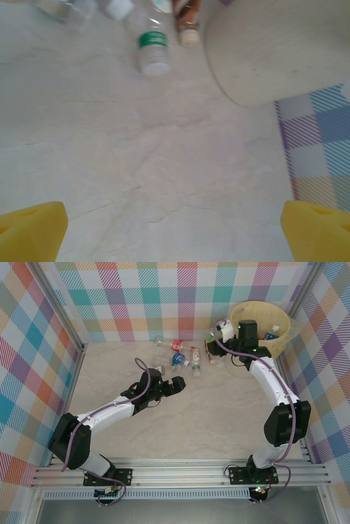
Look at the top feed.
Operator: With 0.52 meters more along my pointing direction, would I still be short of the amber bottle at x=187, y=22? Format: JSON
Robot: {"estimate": false}
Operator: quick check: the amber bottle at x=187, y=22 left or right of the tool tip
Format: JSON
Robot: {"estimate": "right"}
